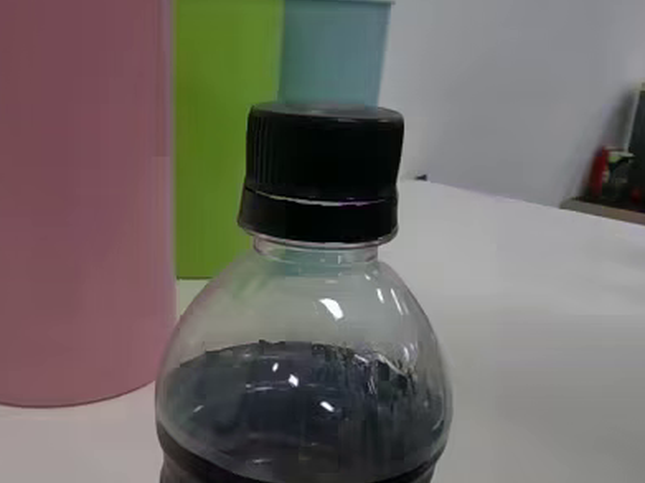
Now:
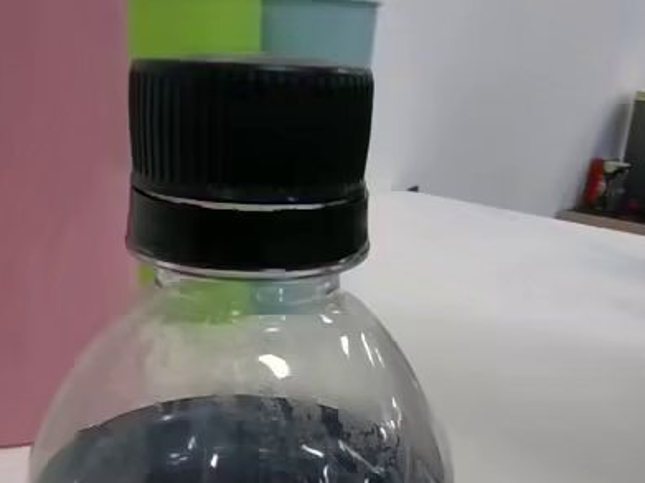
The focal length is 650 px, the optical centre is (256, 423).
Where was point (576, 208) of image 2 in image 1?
[581, 197]
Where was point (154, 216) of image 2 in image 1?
[260, 207]
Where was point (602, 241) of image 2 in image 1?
[601, 229]
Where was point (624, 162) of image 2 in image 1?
[628, 152]
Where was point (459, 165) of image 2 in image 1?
[466, 155]
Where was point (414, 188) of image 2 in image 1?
[423, 177]
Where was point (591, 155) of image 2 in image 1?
[596, 145]
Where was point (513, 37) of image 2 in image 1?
[521, 30]
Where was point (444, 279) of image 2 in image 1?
[450, 264]
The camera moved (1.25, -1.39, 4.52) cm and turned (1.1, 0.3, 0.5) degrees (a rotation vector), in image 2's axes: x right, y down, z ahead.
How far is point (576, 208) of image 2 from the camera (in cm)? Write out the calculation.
Match in image 1: (581, 197)
Lens distortion: small
Corrected for the turn = (581, 197) rotated by (-1.1, -0.3, -0.5) degrees = (573, 209)
Disparity in x = 573 − 576 = -3 px, too small to triangulate
Depth by eye ≈ 146.2 cm
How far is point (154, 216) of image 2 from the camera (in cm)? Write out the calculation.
Match in image 1: (260, 207)
Lens distortion: small
Corrected for the turn = (260, 207) rotated by (-1.1, -0.3, -0.5) degrees = (255, 221)
Disparity in x = 255 − 154 = 101 px
Pixels from centre = 255 − 256 = -1 px
Depth = (focal length × move right − pixels from centre × move ahead) ÷ disparity = (650 × 1.25 − (-1) × 4.52) ÷ 101 = (812.5 − (-4.52)) ÷ 101 = 817.02 ÷ 101 = 8.1 cm
